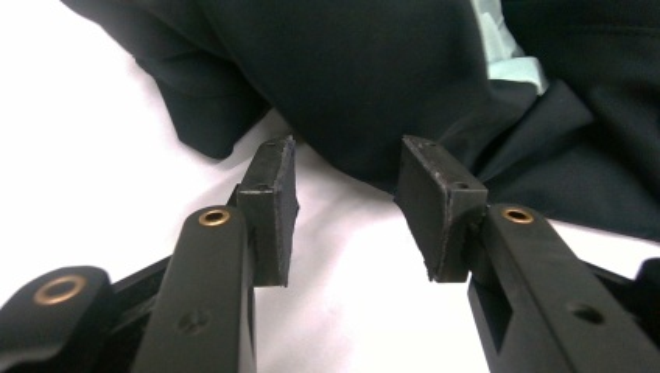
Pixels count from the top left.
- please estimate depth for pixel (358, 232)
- Approximately 0.132 m.
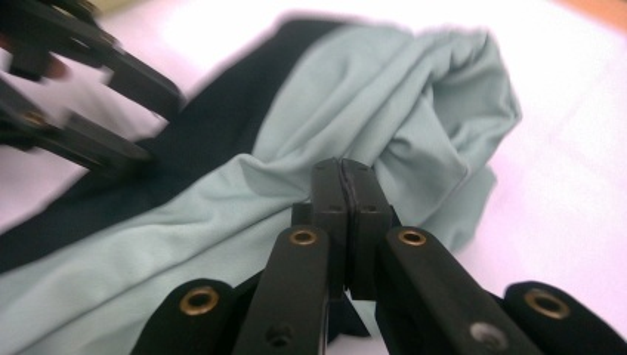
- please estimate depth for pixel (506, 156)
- Approximately 0.213 m.
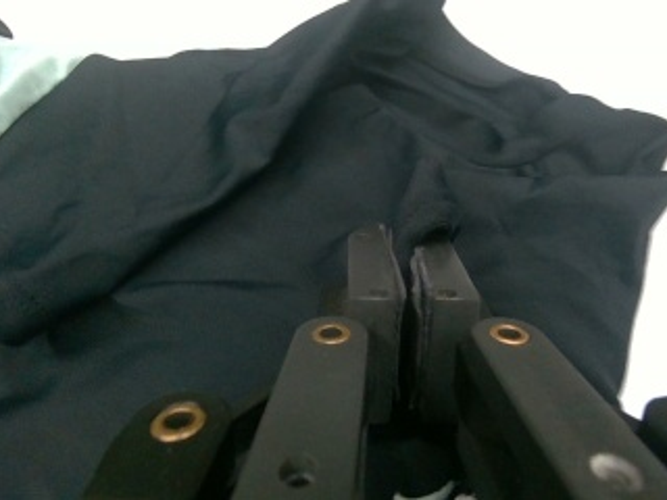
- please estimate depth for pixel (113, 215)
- Approximately 0.164 m.
